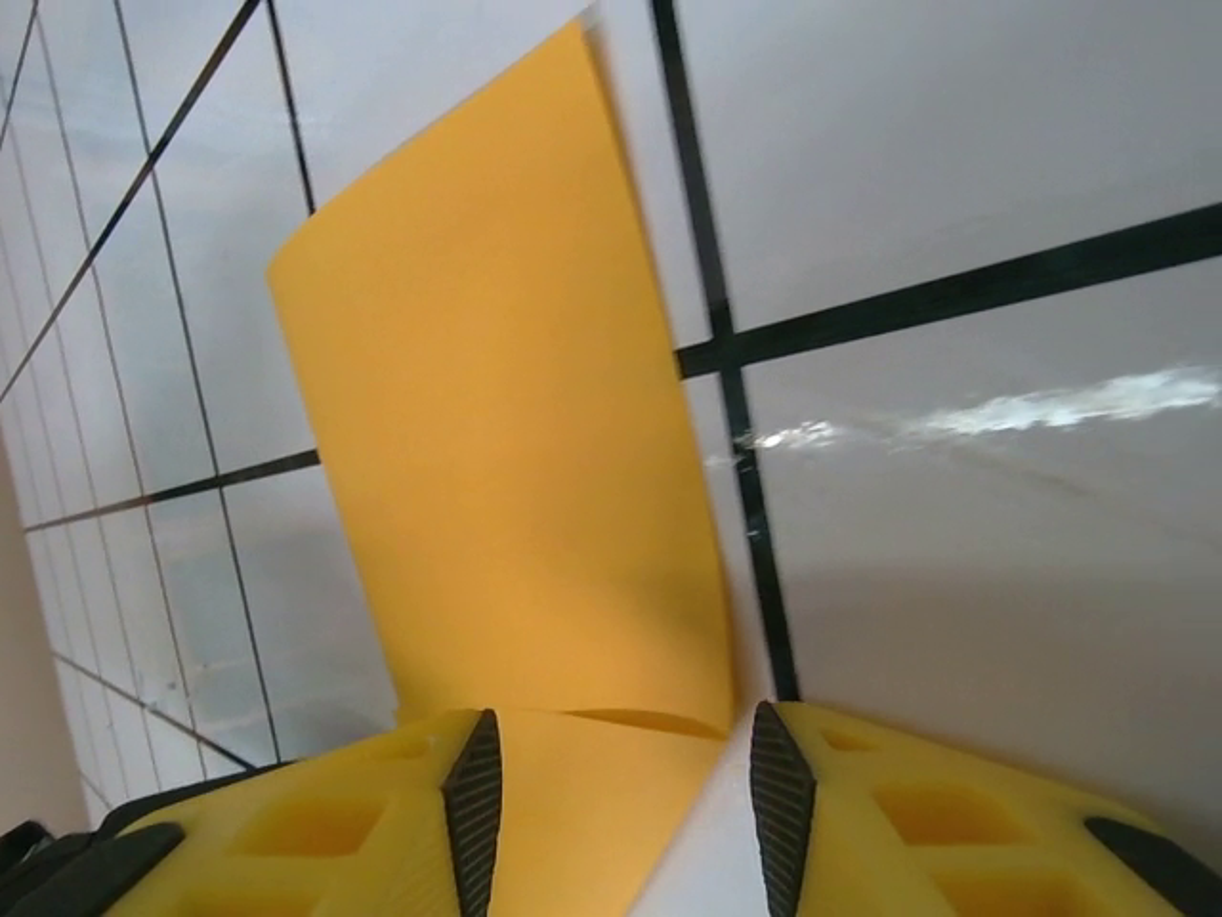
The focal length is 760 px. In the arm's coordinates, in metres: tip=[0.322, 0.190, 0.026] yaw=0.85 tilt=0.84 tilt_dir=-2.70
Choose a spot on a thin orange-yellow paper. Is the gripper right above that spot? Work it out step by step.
Thin orange-yellow paper: at (468, 304)
Going straight down, the gripper lands at: (705, 703)
Offset right in the image ≈ -0.048 m
Offset up in the image ≈ 0.056 m
Image right, in the arm's axes = (cos(yaw), sin(yaw)) = (cos(0.85), sin(0.85)) = (0.660, 0.751)
Image up, in the arm's axes = (-sin(yaw), cos(yaw)) = (-0.751, 0.660)
Move = offset right × image right + offset up × image up = -0.048 × (0.660, 0.751) + 0.056 × (-0.751, 0.660) = (-0.074, 0.001) m
Target = tip + move = (0.322, 0.190) + (-0.074, 0.001) = (0.248, 0.191) m
Distance to move = √((-0.074)² + 0.001²) = 0.074 m
Lined up (within 0.02 m)? 0.074 ≥ 0.02, so no
